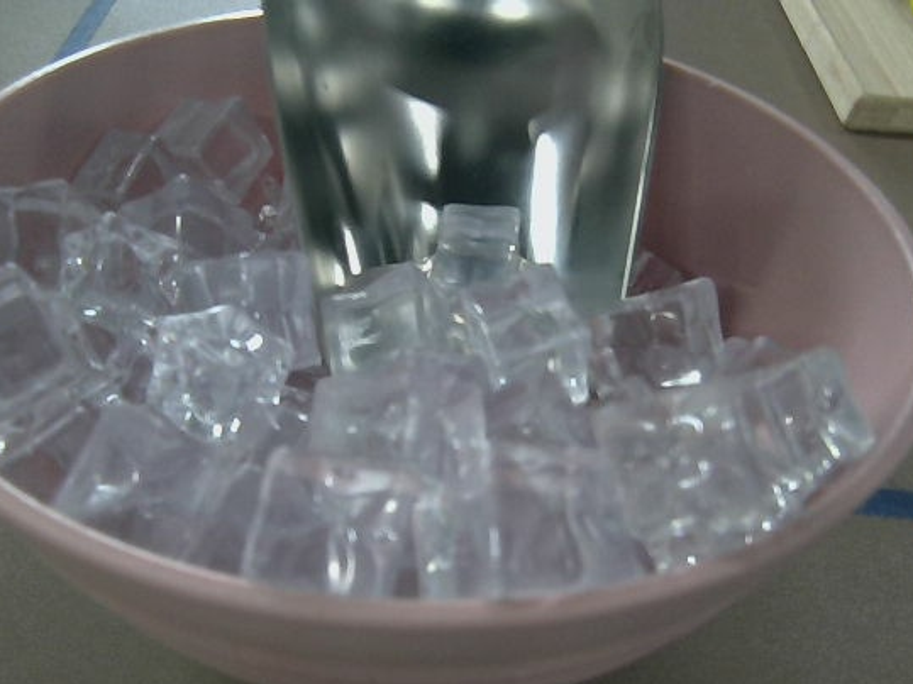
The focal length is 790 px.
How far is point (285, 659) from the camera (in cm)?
11.9
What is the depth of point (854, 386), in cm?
17.0
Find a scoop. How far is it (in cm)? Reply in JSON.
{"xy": [422, 105], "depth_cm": 19.5}
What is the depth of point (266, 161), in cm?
21.0
